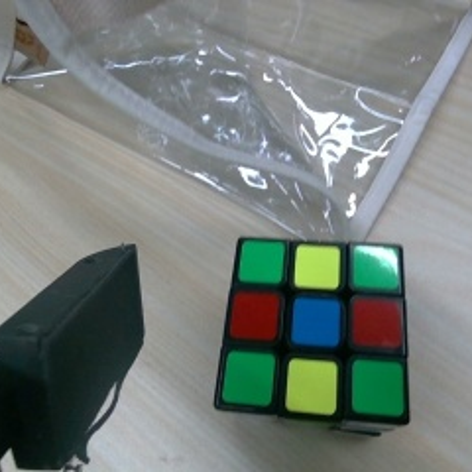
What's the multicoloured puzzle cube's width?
~5.5 centimetres.
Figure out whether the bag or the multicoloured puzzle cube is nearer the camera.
The multicoloured puzzle cube.
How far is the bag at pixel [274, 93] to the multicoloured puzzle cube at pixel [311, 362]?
~17.2 centimetres.
